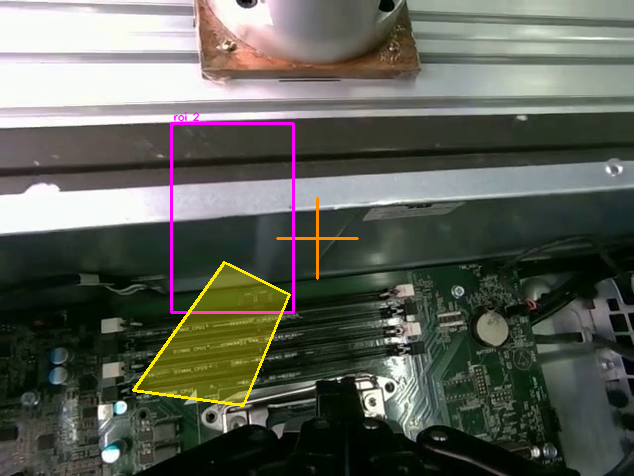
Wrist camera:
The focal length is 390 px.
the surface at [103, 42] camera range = 25.9 centimetres
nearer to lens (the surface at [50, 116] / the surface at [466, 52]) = The surface at [50, 116]
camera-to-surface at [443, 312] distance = 22.9 centimetres
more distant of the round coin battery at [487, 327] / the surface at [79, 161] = The round coin battery at [487, 327]
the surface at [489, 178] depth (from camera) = 8.1 centimetres
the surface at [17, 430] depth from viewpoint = 17.9 centimetres
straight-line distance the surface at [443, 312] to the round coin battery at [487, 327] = 2.6 centimetres
